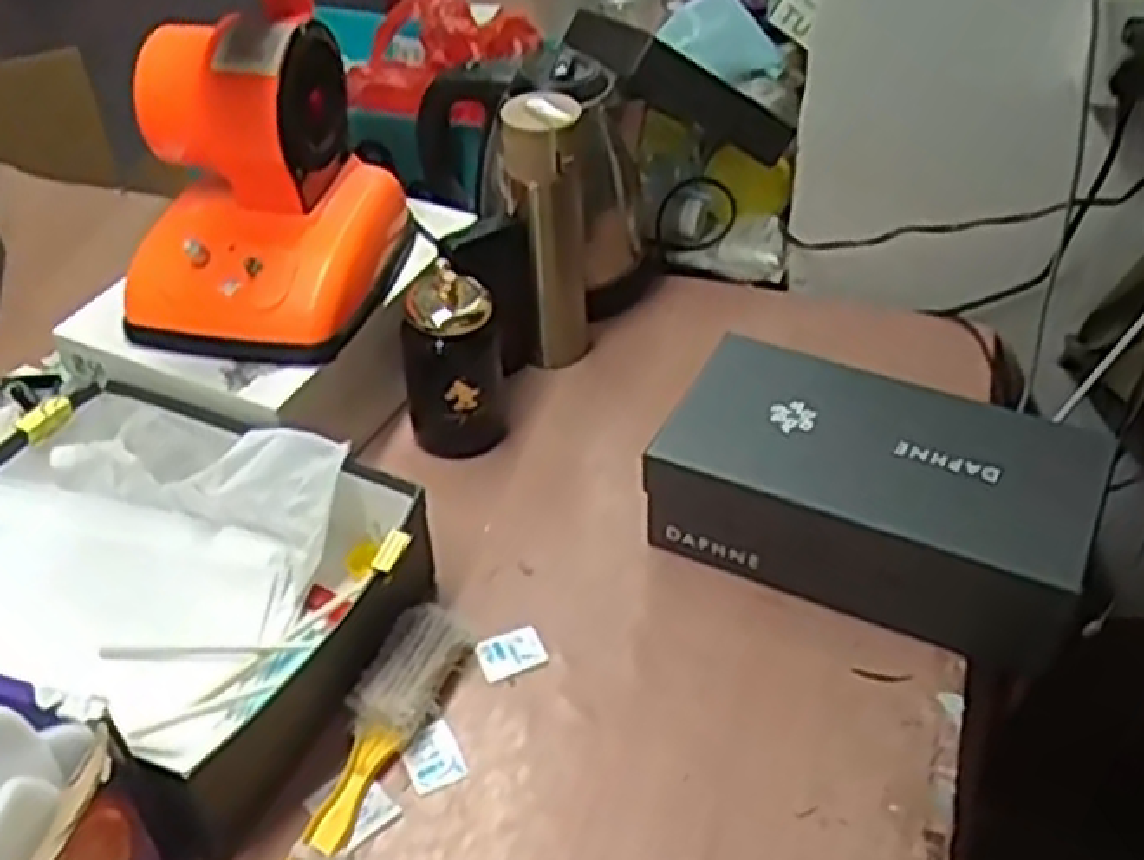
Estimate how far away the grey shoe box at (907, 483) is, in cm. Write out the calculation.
Opposite edges: (647, 446), (1088, 562)
Real size ≈ 33.0 cm
Apparent size = √((1088 − 647)² + (562 − 446)²) = 456 px
Focal length ≈ 1170 px
Distance = focal length × real size / apparent size = 1170 × 33.0 / 456 = 84.7 cm
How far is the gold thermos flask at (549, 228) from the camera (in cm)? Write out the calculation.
Opposite edges: (540, 91), (548, 368)
Real size ≈ 23.5 cm
Apparent size = √((548 − 540)² + (368 − 91)²) = 277 px
Distance = focal length × real size / apparent size = 1170 × 23.5 / 277 = 99.3 cm
